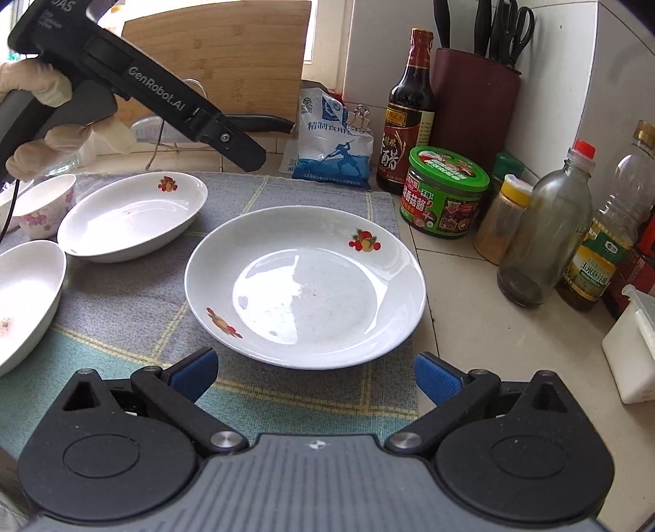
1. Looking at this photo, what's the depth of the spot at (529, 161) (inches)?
11.6 in
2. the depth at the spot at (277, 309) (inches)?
8.9 in
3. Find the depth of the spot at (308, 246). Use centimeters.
28.2 cm
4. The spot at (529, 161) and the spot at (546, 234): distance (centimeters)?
14.9 cm
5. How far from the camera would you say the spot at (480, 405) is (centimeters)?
6.8 cm
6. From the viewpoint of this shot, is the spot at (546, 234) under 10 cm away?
Nope
